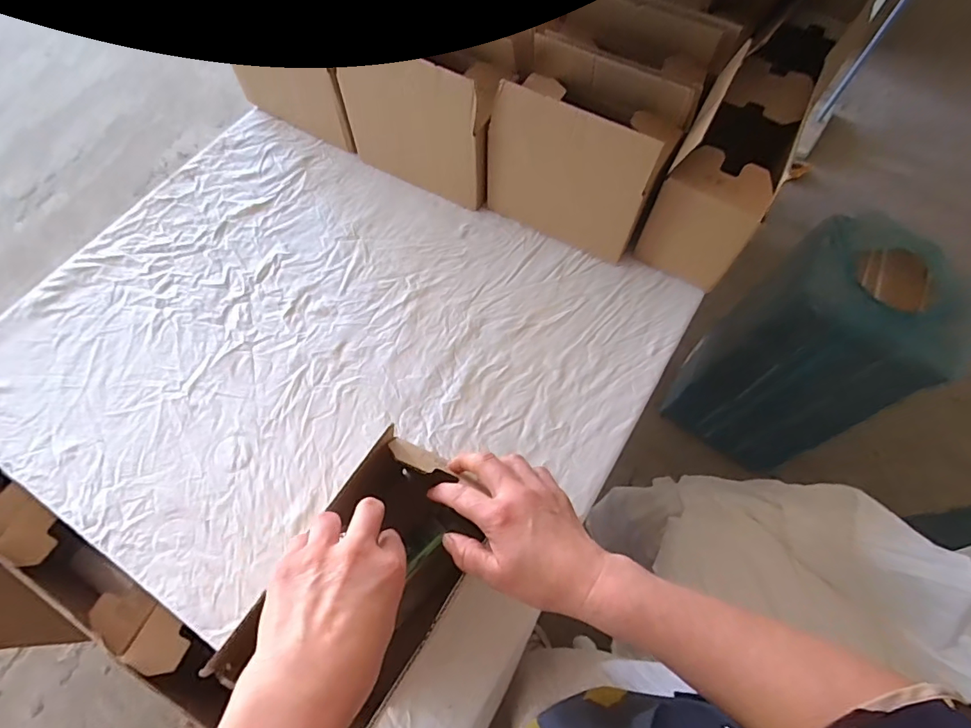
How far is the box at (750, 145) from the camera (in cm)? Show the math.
Endpoints: (822, 0), (671, 275)
Physical size ≈ 45.7 cm
Apparent size = √((822 − 671)² + (275 − 0)²) = 314 px
Focal length ≈ 510 px
Depth = focal length × physical size / apparent size = 510 × 45.7 / 314 = 74.2 cm
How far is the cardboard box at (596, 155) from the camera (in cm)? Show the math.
Endpoints: (678, 58), (592, 255)
Physical size ≈ 31.3 cm
Apparent size = √((678 − 592)² + (255 − 58)²) = 215 px
Depth = focal length × physical size / apparent size = 510 × 31.3 / 215 = 74.2 cm
